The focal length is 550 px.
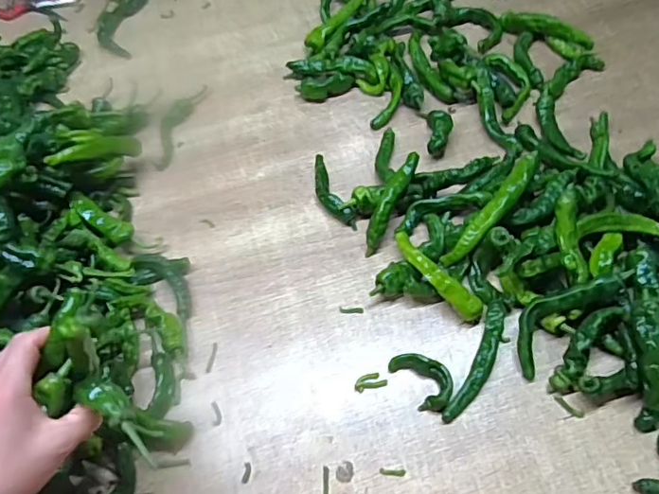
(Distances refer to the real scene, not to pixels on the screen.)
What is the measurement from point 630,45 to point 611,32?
0.116ft

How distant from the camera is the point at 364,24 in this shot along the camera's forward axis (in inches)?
32.04

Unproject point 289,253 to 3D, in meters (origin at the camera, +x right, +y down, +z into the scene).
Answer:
(-0.048, 0.007, 0.644)

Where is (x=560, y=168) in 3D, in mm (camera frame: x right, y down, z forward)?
(278, -94, 666)

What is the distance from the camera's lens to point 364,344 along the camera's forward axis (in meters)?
0.590

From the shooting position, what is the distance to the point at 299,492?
517mm

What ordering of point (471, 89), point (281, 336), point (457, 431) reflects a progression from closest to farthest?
point (457, 431)
point (281, 336)
point (471, 89)

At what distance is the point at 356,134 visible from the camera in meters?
0.745

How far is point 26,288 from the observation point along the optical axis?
56.0 centimetres

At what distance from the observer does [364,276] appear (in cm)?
63.4

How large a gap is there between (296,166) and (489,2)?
0.432 m

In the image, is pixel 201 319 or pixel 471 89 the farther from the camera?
pixel 471 89

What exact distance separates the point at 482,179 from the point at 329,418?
34.8 centimetres

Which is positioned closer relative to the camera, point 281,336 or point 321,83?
point 281,336

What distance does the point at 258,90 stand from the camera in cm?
79.0

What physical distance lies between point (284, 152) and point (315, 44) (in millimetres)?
198

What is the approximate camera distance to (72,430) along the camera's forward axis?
38.3 cm

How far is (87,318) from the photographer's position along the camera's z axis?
471 millimetres

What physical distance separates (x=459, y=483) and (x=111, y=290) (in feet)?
1.360

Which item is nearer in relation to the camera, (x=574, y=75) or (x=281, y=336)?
(x=281, y=336)

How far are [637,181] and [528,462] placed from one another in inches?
13.75

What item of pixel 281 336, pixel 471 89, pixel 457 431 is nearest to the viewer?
pixel 457 431

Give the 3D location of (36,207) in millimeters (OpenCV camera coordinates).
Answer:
(-348, -47, 640)
